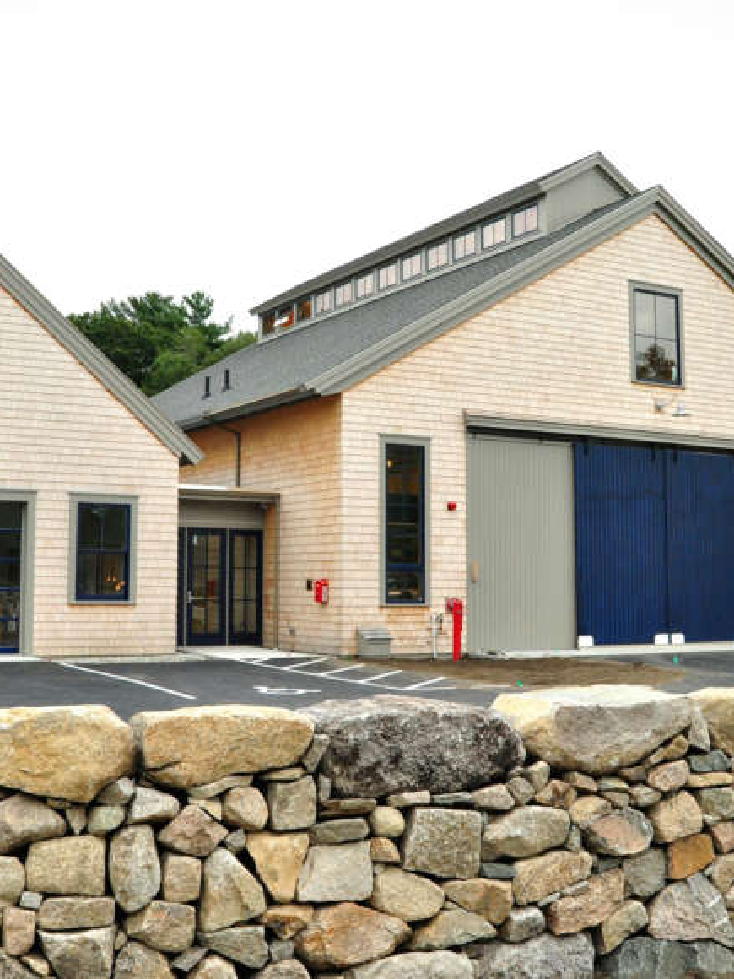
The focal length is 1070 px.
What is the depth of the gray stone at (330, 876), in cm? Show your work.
Opposite edges: (300, 874), (373, 874)
True span ≈ 29.5 cm
Span in pixels = 373 − 300 = 73 px
Distance from the camera = focal length × true span / span in pixels = 1070 × 29.5 / 73 = 432.4 cm
